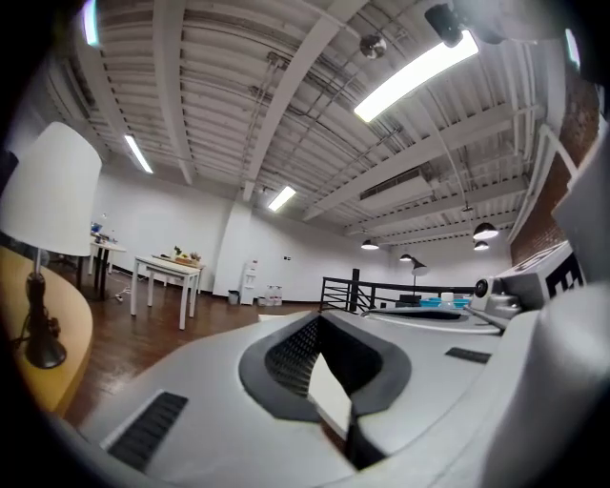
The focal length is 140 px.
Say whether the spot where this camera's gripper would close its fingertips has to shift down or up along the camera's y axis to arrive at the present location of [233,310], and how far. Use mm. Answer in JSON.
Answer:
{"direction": "down", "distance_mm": 1299}

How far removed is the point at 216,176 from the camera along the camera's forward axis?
2.938 metres

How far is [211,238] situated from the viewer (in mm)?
3005

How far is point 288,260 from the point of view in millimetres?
3956

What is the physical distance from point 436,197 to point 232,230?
15.787ft

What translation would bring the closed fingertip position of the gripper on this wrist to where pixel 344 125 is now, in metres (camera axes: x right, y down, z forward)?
(0.377, -1.578, 1.476)

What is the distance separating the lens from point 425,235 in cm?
414.9

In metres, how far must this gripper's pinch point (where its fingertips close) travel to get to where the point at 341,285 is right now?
4.798

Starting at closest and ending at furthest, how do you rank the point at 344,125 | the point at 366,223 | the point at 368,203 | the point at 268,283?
the point at 344,125 → the point at 368,203 → the point at 268,283 → the point at 366,223

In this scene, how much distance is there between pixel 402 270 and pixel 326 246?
10.805 feet

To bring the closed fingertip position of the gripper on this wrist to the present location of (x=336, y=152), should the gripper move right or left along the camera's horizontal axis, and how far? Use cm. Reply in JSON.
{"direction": "right", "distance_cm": 33.8}

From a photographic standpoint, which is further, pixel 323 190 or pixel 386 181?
pixel 323 190

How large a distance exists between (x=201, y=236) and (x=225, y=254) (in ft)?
2.418

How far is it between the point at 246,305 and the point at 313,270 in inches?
84.61

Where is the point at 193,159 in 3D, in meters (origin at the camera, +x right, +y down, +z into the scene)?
(-2.551, -1.684, 2.225)

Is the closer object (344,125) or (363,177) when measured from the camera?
(344,125)

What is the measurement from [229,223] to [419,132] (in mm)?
3997

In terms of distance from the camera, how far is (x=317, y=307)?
12.667 feet

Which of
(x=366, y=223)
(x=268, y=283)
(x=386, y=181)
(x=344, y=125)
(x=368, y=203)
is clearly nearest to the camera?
(x=344, y=125)

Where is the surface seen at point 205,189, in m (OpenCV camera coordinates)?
(-2.743, -1.276, 2.965)

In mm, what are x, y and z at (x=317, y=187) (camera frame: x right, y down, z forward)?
(57, -1188, 3106)

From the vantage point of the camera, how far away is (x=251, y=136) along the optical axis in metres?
1.867

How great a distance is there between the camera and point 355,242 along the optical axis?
539.5 centimetres

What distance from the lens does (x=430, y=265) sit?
439.1cm

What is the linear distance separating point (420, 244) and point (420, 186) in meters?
3.777

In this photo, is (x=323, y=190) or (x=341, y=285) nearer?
(x=323, y=190)

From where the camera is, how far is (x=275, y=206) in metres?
2.943
